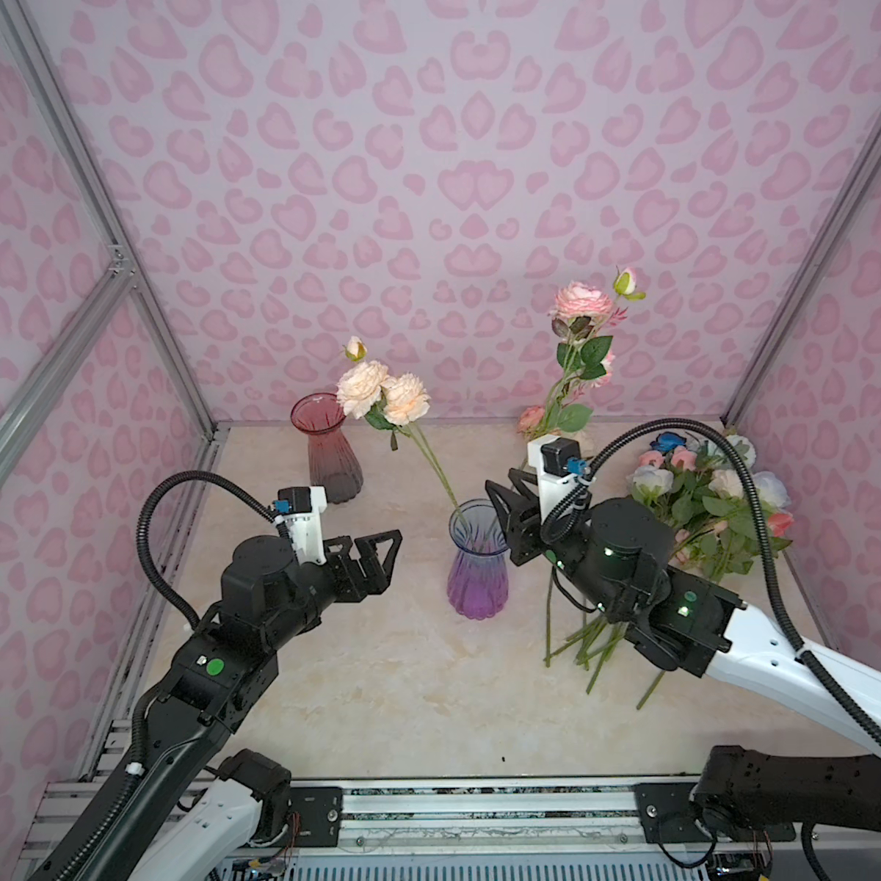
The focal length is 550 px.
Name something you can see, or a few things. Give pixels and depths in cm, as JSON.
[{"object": "peach carnation flower stem", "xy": [391, 404], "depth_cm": 70.5}, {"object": "left aluminium frame profile", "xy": [125, 280], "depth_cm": 90.7}]
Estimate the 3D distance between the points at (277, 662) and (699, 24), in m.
0.957
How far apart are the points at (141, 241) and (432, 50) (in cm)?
56.9
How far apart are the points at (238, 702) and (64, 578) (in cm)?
50.7
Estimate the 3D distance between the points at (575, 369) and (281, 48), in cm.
59.8
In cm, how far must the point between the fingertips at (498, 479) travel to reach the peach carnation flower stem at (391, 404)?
16.9
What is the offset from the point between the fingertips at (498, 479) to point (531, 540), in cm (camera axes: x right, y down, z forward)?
2.6, 6.4, -8.1
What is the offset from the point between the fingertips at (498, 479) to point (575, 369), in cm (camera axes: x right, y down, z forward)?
10.5, -14.2, 4.7
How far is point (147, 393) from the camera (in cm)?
105.0
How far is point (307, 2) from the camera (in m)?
0.723
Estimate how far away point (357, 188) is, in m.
0.891
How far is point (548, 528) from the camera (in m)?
0.542
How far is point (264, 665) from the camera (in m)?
0.522
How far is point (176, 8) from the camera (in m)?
0.720
